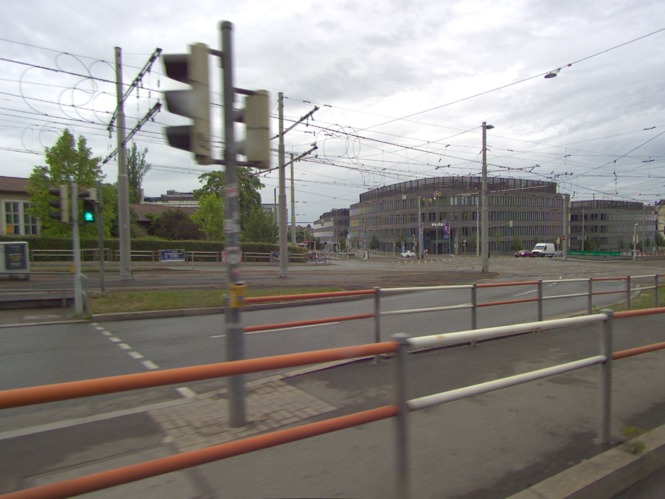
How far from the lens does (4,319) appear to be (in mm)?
8560

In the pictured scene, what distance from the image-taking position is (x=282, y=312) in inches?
418

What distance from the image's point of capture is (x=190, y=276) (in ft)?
58.9

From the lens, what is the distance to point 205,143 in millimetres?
3184

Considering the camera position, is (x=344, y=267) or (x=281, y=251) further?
(x=344, y=267)

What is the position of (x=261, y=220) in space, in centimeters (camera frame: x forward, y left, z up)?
(5009, 880, 344)

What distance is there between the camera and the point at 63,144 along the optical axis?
31696 millimetres

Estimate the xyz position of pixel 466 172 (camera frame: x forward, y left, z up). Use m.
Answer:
(31.79, -10.21, 5.64)

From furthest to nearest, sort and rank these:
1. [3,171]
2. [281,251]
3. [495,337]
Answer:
[3,171], [281,251], [495,337]

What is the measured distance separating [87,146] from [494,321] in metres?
35.5

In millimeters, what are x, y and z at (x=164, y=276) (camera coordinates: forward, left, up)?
(17816, 7460, -1137)

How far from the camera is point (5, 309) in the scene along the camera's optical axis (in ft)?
31.2

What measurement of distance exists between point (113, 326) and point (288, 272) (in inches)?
574

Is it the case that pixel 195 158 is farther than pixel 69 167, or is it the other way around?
pixel 69 167

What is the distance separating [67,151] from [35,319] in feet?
95.7

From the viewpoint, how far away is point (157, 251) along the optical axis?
3136 centimetres

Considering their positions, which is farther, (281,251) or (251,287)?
(281,251)

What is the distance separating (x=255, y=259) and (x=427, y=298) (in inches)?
1047

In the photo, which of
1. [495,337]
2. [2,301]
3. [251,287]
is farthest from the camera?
[251,287]

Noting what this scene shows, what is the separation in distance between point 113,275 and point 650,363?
59.6 ft

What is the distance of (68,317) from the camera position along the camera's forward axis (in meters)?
9.11

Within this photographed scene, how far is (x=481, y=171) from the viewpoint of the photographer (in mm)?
30556

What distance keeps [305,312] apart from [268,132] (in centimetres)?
787
